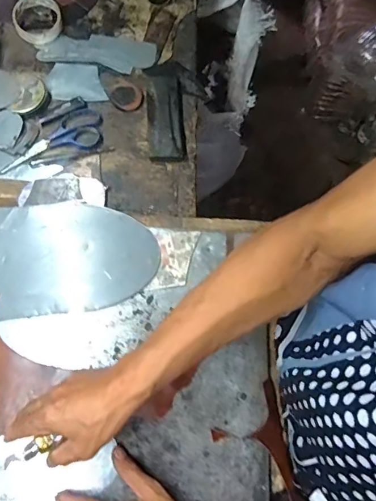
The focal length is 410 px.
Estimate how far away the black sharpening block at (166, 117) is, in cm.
66.3
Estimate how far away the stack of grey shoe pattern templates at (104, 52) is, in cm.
74.5
